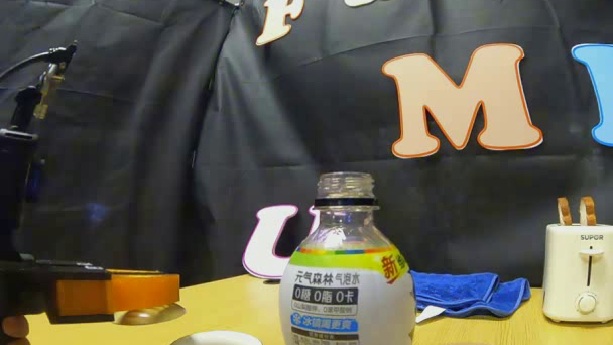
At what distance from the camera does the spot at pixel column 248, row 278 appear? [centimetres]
Close to 94.5 cm.
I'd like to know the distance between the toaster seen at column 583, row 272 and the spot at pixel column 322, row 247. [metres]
About 0.490 m.
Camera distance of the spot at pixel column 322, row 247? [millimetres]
It's about 143 mm away.
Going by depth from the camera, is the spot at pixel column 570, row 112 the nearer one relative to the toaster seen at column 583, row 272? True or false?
false
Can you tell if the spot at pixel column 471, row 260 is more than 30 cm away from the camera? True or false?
true
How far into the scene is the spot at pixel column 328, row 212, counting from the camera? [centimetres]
15.9 cm.
